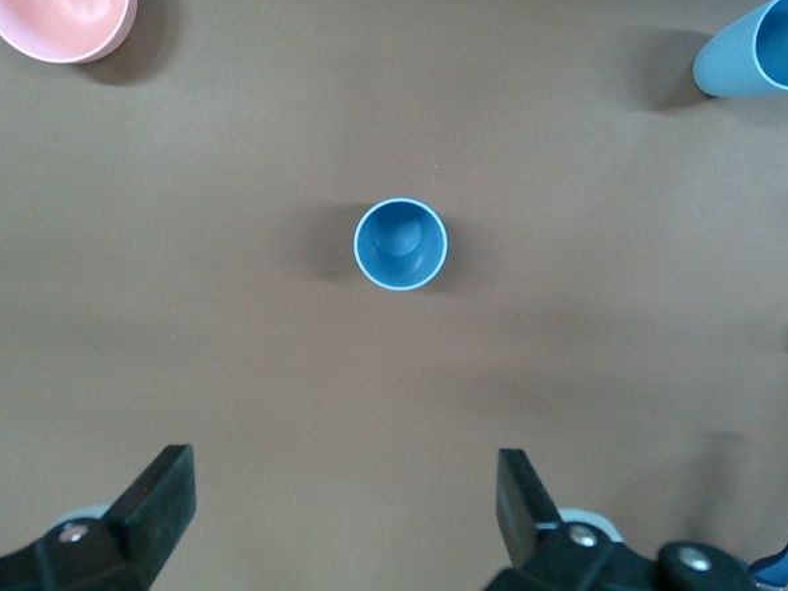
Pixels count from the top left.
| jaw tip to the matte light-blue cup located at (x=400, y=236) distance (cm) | 38.8 |
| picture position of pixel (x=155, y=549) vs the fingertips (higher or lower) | lower |
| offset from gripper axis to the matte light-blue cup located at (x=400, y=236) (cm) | 3.1 to the right, then 5.3 up |
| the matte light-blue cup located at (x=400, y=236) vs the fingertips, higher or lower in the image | higher |
